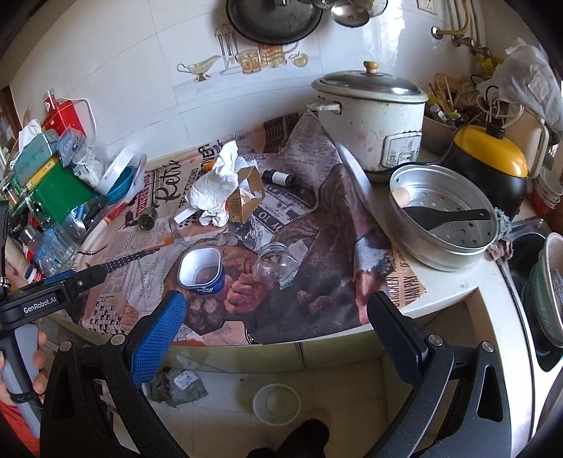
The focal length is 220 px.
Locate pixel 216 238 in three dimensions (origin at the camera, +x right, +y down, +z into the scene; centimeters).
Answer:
(-11.0, 1.1, 39.8)

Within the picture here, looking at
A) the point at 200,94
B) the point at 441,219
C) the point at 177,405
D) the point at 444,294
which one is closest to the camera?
the point at 444,294

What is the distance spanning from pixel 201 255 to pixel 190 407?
0.964 meters

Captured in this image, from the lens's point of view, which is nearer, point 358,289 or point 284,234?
point 358,289

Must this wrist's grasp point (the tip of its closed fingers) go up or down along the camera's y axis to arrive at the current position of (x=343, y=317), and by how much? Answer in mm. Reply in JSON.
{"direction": "down", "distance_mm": 76}

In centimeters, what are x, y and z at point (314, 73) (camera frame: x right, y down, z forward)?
(11.2, -45.5, 49.1)

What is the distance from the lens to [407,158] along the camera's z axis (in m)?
0.365

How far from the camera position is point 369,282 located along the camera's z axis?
0.936 feet

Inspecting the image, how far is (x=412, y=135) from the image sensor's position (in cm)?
32.9

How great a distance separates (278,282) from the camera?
31.7 cm

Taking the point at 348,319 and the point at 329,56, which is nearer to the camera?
the point at 348,319

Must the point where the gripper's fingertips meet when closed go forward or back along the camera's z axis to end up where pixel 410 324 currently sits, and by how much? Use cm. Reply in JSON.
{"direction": "back", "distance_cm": 5.6}

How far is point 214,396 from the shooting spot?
31.08 inches

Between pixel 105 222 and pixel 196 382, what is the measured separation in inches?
33.07

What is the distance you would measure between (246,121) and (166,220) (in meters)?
0.378

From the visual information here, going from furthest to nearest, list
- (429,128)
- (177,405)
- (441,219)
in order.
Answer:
(177,405), (429,128), (441,219)

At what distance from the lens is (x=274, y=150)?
0.597 metres

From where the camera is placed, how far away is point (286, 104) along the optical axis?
22.22 inches

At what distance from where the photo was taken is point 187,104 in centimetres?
53.7

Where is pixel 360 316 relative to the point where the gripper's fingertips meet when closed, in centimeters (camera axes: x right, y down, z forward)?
(11.2, 7.4, 12.8)

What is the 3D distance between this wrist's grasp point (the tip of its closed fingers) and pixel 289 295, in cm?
18.0

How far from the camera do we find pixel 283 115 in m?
0.588

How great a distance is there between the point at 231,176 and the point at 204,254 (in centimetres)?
13.5

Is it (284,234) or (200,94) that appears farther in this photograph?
(200,94)

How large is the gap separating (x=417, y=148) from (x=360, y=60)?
343mm

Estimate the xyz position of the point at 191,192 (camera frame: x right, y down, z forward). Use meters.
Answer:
(-0.158, -0.076, 0.386)

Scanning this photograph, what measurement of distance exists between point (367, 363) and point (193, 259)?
34.73 inches
